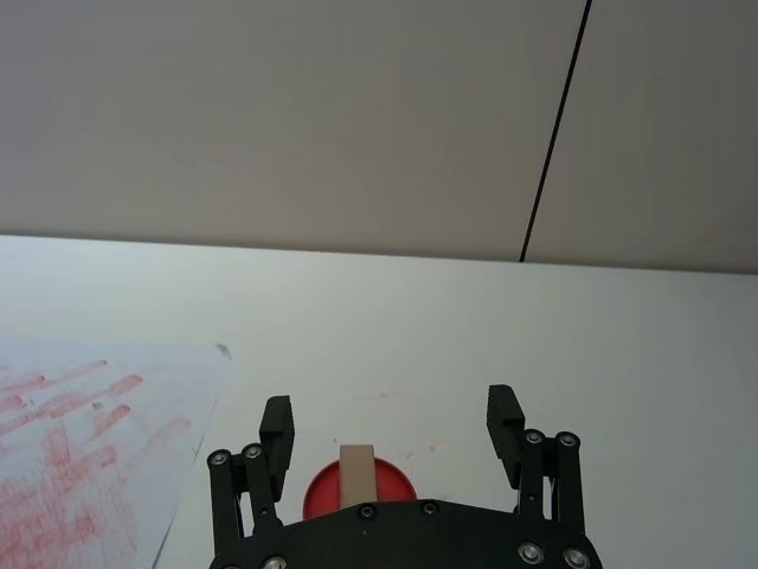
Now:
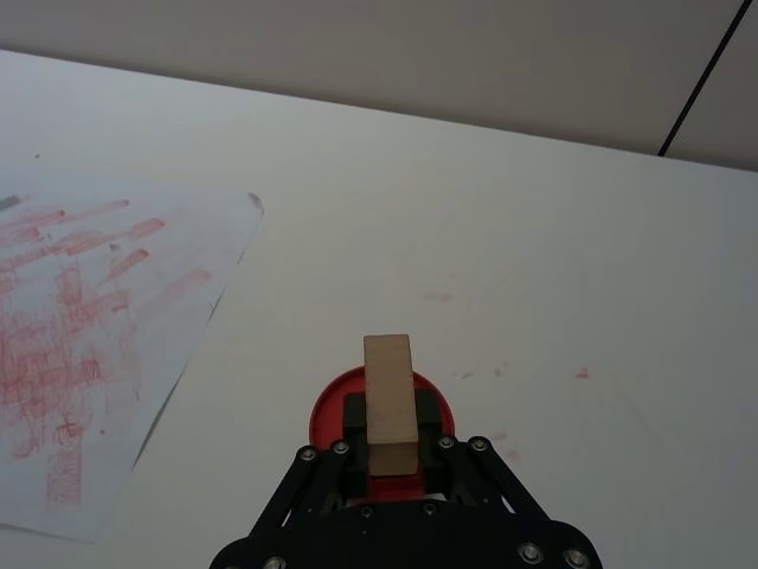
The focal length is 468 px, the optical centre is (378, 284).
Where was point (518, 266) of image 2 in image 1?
[429, 364]
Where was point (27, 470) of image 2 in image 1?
out of view
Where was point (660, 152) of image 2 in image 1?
[520, 258]
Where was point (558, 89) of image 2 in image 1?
[436, 225]
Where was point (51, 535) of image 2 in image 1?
out of view
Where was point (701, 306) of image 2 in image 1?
[565, 375]
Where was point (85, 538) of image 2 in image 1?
out of view
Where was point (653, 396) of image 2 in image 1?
hidden
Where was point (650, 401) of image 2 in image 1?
hidden
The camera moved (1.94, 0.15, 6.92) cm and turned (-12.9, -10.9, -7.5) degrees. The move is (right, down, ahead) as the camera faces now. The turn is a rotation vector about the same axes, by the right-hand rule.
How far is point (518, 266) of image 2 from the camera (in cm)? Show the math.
Same point in image 1: (429, 364)
Lens distortion: small
With the camera's turn undone = (429, 364) rotated by (12.9, 10.9, 7.5) degrees = (516, 271)
Disparity in y = 271 - 266 = 5 px, too small to triangulate
Depth by eye ≈ 28.2 cm
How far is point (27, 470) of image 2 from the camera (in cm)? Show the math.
Same point in image 1: out of view, so can't triangulate
Depth by eye ≈ 20.1 cm
